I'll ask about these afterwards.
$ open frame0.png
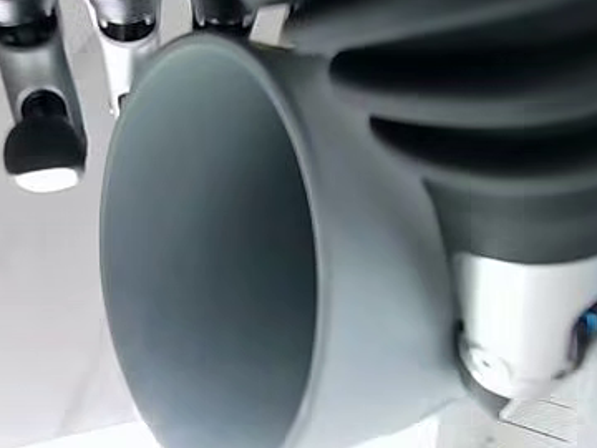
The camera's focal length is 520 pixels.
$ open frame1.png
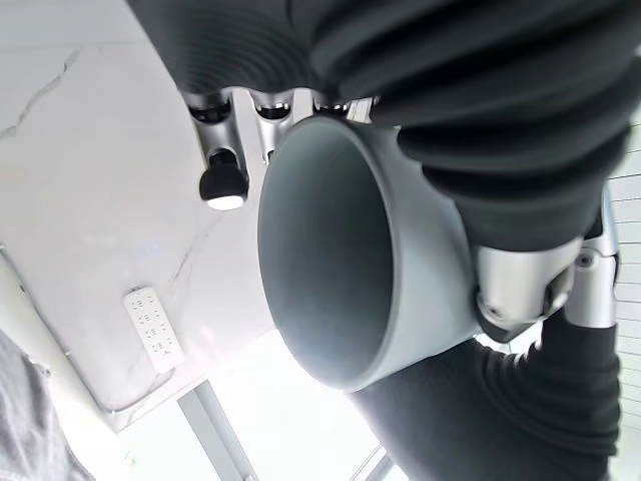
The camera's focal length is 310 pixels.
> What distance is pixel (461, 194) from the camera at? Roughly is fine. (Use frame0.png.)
Looking through the camera, pixel (461, 194) is about 0.08 m away.
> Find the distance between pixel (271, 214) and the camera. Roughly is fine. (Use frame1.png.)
The estimated depth of pixel (271, 214) from the camera is 0.13 m.
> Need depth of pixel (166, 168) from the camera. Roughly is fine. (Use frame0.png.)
In camera coordinates, pixel (166, 168) has a depth of 0.13 m.
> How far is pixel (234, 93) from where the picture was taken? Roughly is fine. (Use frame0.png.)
In camera coordinates, pixel (234, 93) has a depth of 0.11 m.
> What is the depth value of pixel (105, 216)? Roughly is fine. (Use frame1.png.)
In camera coordinates, pixel (105, 216) has a depth of 0.67 m.
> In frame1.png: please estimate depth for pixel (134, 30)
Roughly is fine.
The z-distance from the camera to pixel (134, 30) is 0.71 m.
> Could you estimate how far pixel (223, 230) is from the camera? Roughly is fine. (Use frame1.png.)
From where the picture was taken, pixel (223, 230) is about 0.84 m away.
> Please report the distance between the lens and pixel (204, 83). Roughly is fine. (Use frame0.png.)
The depth of pixel (204, 83) is 0.11 m.
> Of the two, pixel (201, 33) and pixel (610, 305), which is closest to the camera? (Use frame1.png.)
Out of pixel (201, 33) and pixel (610, 305), closest to the camera is pixel (201, 33).
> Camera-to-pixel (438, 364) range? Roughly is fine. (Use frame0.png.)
The range from the camera to pixel (438, 364) is 0.09 m.
